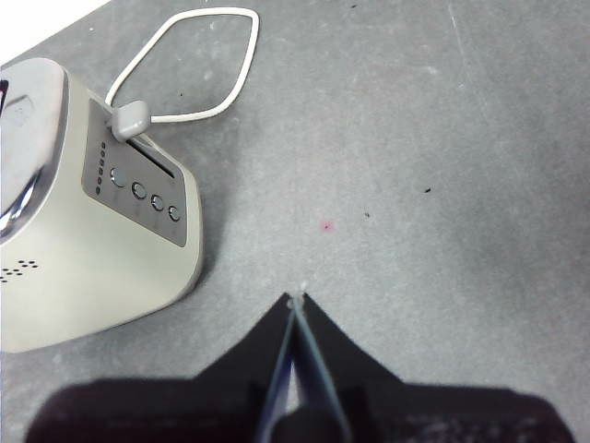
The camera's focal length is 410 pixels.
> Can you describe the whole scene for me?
A cream toaster with a grey control panel stands at the left on a grey, speckled surface, with a white cord looping behind it. The dark gripper reaches in from the bottom of the view. The rest of the surface is mostly bare, apart from a few small dark specks and a small pinkish-red spot.
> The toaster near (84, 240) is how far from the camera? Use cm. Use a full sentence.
The toaster near (84, 240) has a depth from the camera of 26.9 cm.
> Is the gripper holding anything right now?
No, the gripper is not holding anything.
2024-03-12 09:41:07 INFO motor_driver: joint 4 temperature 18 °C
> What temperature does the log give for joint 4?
18 °C
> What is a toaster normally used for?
It is used for browning slices of bread with heat.
